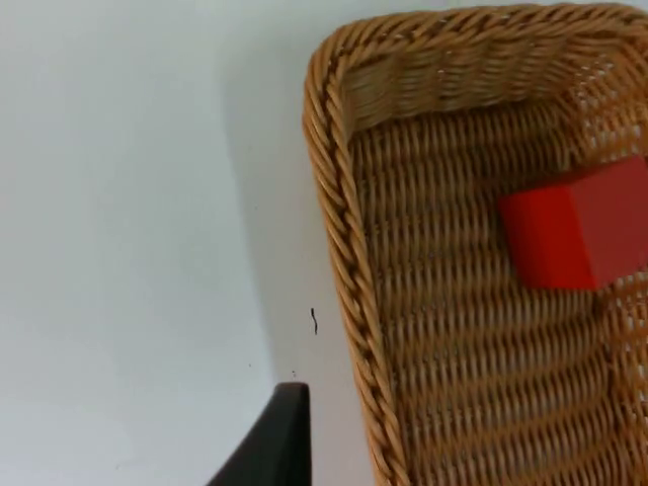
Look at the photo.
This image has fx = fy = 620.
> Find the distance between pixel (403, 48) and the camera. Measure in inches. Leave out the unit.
10.2
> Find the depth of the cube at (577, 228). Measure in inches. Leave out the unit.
10.8
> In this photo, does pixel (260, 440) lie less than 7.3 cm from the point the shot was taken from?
nope
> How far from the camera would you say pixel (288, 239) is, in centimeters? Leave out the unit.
30.6
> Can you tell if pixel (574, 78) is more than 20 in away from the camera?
nope
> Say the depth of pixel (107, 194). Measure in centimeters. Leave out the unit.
28.5
